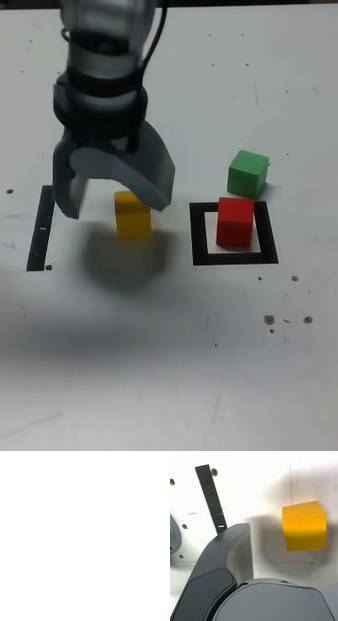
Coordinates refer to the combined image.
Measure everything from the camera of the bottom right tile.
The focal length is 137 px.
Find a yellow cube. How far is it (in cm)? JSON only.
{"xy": [305, 526], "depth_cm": 13.1}
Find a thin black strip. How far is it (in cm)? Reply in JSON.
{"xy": [210, 496], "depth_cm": 18.0}
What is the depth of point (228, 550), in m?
0.086
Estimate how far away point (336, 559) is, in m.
0.189
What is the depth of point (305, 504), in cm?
15.6
